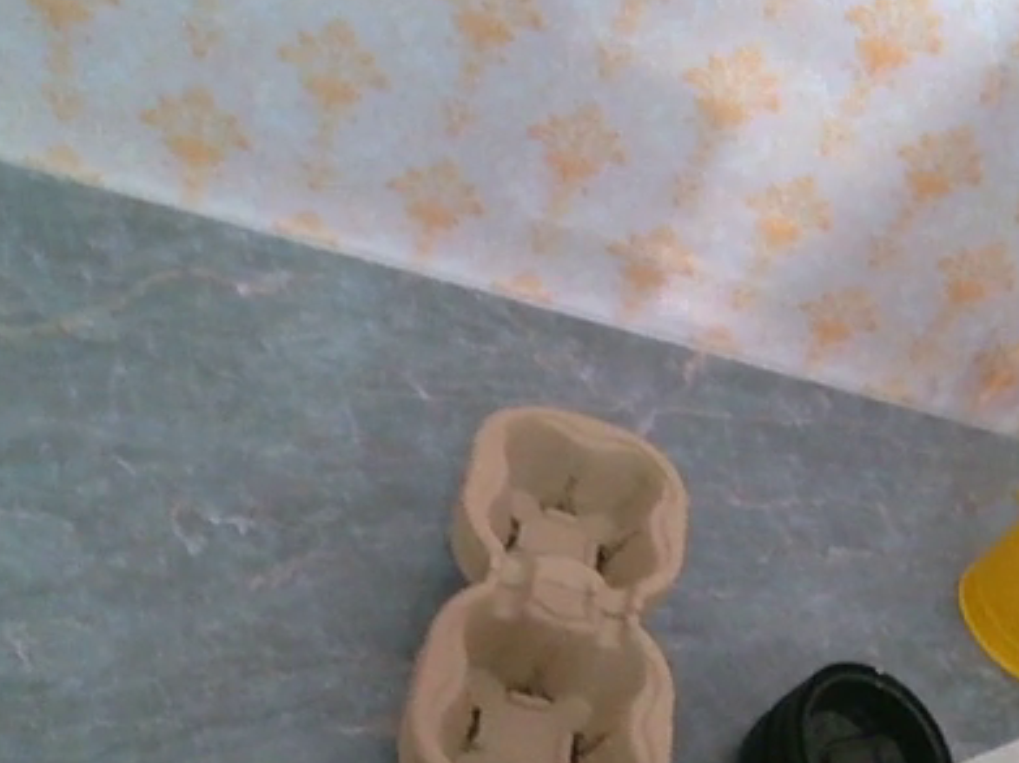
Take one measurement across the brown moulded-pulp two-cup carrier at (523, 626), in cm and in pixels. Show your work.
True span: about 9.8 cm
Edges: (444, 607), (666, 662)
Span in the image = sqrt((666 - 444)^2 + (662 - 607)^2) = 229 px
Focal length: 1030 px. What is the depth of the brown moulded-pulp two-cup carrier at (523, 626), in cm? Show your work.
Depth = focal length * true span / span in the image = 1030 * 9.8 / 229 = 44.1 cm
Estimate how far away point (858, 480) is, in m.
0.67
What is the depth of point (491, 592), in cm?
43.3
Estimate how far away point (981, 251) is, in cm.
67.8
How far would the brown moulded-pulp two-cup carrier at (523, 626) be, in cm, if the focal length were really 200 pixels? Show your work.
Depth = focal length * true span / span in the image = 200 * 9.8 / 229 = 8.6 cm
